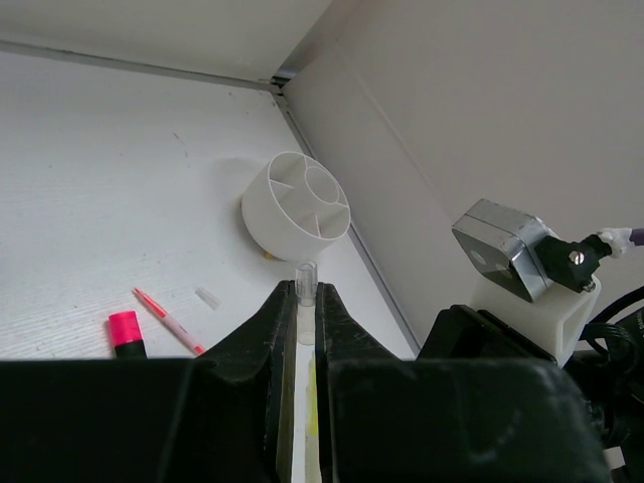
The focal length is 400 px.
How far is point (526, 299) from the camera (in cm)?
18.5
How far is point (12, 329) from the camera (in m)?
0.346
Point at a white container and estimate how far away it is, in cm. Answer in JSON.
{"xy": [296, 211], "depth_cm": 55.6}
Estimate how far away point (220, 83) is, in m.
0.713
